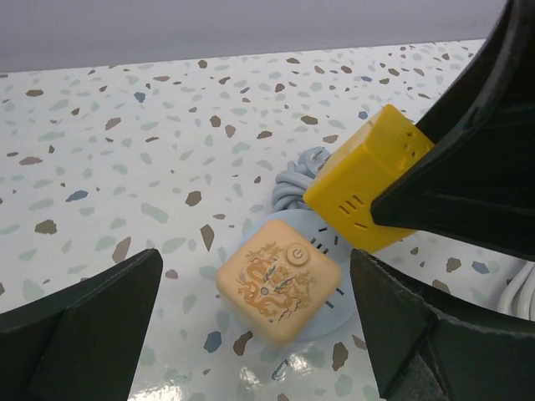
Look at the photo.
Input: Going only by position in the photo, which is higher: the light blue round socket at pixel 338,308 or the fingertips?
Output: the fingertips
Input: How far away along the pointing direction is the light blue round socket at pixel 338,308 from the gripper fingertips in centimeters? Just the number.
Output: 2.1
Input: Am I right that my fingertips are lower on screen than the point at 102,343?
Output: no
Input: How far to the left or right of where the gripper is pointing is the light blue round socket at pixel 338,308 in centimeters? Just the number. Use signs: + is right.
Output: 5.7
